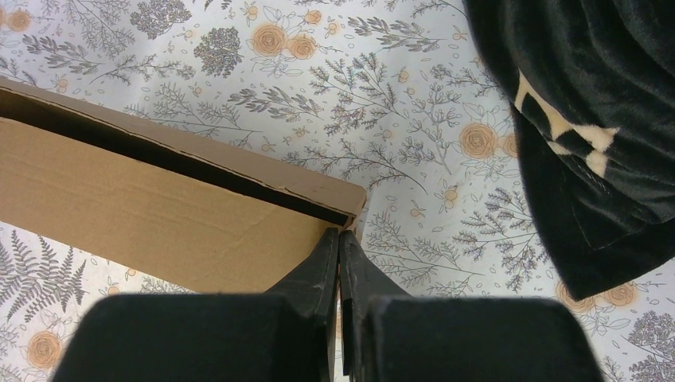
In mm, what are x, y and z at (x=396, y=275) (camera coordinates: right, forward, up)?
(58, 359, -84)

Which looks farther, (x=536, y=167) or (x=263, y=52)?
(x=263, y=52)

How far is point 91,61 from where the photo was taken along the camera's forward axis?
41.1 centimetres

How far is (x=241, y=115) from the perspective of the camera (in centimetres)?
39.0

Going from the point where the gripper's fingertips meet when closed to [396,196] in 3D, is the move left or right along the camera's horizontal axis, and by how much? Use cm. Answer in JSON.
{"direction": "right", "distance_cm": 6.0}

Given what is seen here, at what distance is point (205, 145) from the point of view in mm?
204

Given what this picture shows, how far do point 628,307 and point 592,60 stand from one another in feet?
0.801

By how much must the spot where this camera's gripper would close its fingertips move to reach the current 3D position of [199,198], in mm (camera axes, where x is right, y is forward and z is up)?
(-79, 43, 16)

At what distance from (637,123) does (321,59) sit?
301 mm

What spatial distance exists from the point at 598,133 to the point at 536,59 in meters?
0.086

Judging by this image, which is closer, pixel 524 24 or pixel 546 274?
pixel 524 24

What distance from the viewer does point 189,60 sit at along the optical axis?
0.402 m

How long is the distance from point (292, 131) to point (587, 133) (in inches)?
11.11

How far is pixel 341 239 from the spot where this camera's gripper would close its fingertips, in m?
0.018

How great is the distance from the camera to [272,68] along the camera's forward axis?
39.3 centimetres

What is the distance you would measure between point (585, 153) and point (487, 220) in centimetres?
10.6

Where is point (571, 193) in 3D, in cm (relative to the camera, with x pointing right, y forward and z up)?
(23.4, 34.5, 0.1)

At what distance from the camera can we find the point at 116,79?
406 millimetres

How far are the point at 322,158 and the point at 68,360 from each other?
1.158ft

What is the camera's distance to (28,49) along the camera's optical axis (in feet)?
1.373

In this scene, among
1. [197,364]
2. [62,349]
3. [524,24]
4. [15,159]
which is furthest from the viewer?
[62,349]

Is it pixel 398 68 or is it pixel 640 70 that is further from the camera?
pixel 398 68

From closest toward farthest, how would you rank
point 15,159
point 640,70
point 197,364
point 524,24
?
point 197,364 < point 15,159 < point 640,70 < point 524,24

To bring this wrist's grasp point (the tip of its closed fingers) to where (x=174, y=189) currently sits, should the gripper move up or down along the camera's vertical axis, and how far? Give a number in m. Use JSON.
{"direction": "up", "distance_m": 0.021}

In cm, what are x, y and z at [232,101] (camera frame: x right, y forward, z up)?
(-12.4, 39.2, 10.7)

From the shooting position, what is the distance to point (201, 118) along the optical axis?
1.289 ft

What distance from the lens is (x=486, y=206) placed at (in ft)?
1.180
